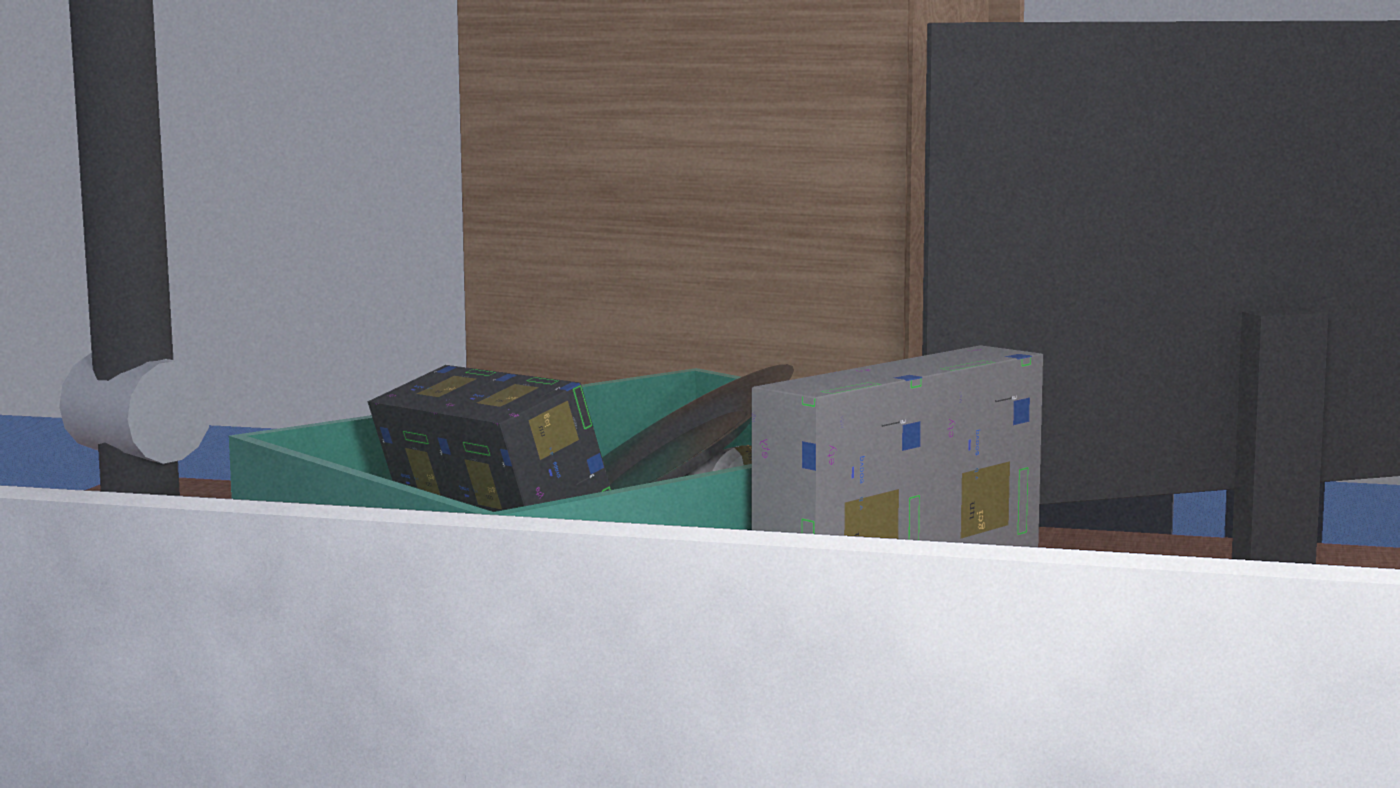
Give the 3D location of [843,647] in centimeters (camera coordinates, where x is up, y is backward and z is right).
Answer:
(-9.5, -76.3, 5.4)

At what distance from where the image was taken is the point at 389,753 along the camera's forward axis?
32.31 inches

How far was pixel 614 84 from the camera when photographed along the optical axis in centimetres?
176.2

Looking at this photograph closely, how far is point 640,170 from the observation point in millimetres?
1764

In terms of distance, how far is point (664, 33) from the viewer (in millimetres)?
1732

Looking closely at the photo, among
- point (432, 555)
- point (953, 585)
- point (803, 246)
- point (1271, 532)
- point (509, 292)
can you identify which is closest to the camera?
point (953, 585)

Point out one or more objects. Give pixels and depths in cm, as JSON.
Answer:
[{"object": "monitor", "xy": [1178, 251], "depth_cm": 145.2}, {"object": "plate", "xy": [689, 433], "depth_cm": 143.6}]

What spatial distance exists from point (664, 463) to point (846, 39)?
1.486ft

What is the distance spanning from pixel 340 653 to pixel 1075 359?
756mm

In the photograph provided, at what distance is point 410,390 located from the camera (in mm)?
1332

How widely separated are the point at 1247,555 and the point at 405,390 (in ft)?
2.03

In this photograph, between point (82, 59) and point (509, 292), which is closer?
point (82, 59)

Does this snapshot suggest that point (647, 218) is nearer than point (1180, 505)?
Yes

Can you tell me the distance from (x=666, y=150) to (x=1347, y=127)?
566 mm

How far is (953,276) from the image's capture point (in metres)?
1.40

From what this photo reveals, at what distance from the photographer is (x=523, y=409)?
1233mm

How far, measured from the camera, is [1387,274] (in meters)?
1.51

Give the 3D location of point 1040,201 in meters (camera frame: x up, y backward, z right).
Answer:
(0.133, -1.414, 0.235)
